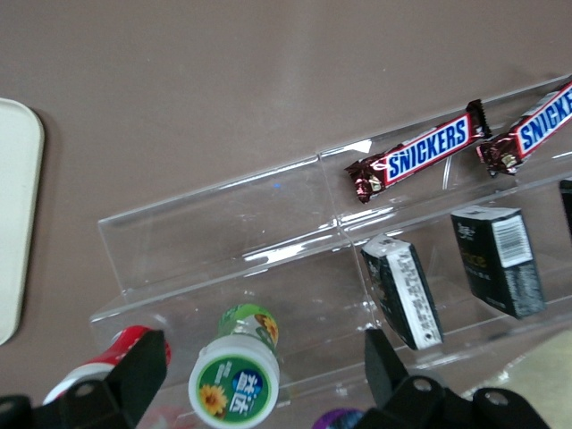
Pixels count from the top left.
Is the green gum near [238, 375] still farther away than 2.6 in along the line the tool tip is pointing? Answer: No
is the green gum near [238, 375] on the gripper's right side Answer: No
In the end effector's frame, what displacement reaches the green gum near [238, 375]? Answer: Left by 0.9 in; down by 2.0 in; forward by 1.8 in
